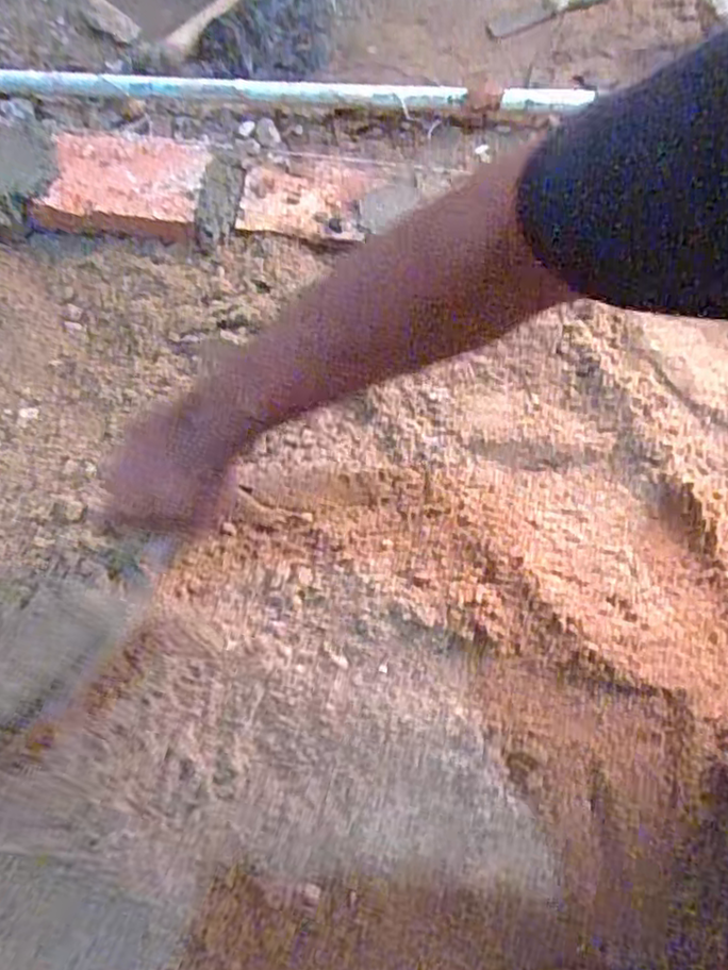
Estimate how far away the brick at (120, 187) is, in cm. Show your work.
Opposite edges: (31, 203), (194, 220)
Real size ≈ 17.7 cm
Apparent size = √((194 - 31)² + (220 - 203)²) = 164 px
Focal length ≈ 720 px
Depth = focal length · real size / apparent size = 720 · 17.7 / 164 = 77.7 cm
